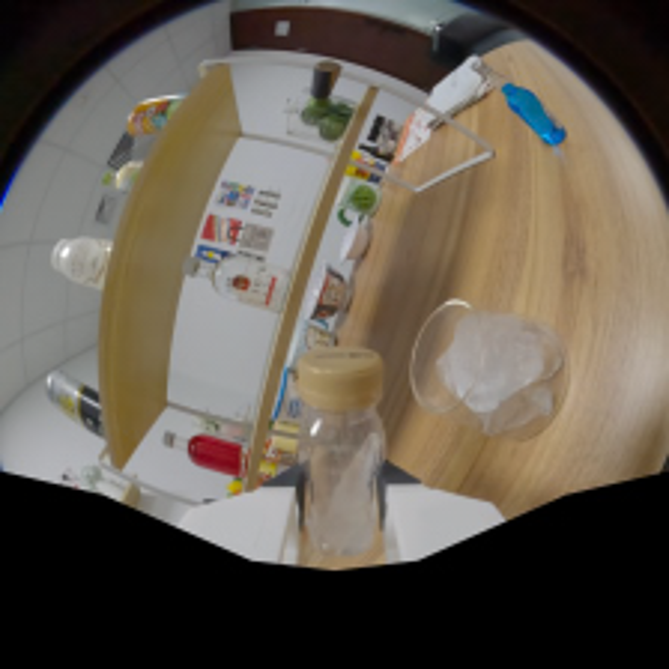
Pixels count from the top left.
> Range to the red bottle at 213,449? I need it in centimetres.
About 22.9 centimetres.
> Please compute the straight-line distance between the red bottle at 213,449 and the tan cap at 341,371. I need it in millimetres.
217 millimetres
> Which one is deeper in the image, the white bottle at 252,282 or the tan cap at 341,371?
The white bottle lies farther out.
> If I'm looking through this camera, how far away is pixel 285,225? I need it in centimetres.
It's 184.0 centimetres away.
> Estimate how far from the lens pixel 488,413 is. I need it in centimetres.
The depth is 11.8 centimetres.
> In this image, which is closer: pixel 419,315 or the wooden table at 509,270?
The wooden table at 509,270 is closer.
